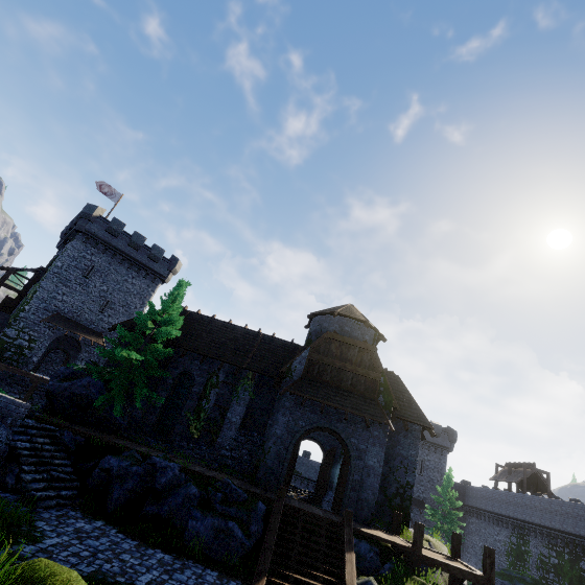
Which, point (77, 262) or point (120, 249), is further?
point (120, 249)

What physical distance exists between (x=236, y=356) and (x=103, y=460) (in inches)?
400

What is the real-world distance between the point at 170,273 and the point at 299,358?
27.0m

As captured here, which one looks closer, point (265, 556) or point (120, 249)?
point (265, 556)

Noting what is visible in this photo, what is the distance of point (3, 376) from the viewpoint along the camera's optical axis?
30371 millimetres

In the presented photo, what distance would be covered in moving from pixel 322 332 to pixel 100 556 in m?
17.5

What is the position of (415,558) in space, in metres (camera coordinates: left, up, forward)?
(-5.06, -10.93, 13.79)

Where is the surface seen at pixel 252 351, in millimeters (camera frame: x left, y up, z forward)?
(2766, -4161, 23545)

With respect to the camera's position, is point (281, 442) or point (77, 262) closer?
point (281, 442)

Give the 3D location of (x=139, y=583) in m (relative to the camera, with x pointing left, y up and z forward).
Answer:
(3.84, -7.35, 8.75)

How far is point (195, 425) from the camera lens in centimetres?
2095

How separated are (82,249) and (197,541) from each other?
33061 millimetres

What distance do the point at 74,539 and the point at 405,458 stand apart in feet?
56.3

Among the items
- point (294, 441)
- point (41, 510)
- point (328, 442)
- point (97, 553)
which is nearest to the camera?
point (97, 553)

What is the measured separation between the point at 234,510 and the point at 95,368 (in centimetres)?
1122

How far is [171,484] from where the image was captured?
540 inches

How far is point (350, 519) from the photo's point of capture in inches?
562

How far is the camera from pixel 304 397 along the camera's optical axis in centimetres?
1831

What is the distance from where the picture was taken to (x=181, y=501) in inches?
513

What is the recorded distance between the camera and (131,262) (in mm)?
38774

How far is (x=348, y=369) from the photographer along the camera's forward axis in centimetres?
1975

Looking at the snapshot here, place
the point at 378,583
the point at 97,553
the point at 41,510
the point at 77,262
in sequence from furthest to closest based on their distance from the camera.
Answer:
the point at 77,262, the point at 378,583, the point at 41,510, the point at 97,553

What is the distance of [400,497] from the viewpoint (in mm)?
19599
